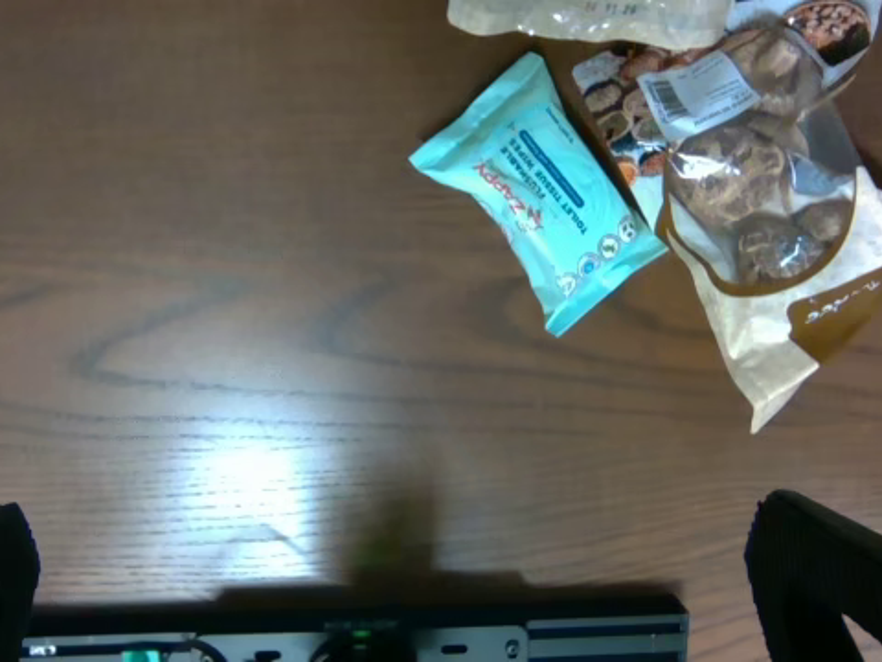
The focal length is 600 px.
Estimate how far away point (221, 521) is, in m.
0.364
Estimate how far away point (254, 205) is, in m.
0.333
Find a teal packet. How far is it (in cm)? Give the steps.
Location: (508, 155)
Edges: (472, 105), (618, 284)
Size in the image = sqrt((618 - 472)^2 + (284 - 105)^2) = 231 px
Actual size: about 12.3 cm
Depth = focal length * actual size / size in the image = 600 * 12.3 / 231 = 31.9 cm
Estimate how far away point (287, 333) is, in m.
0.346
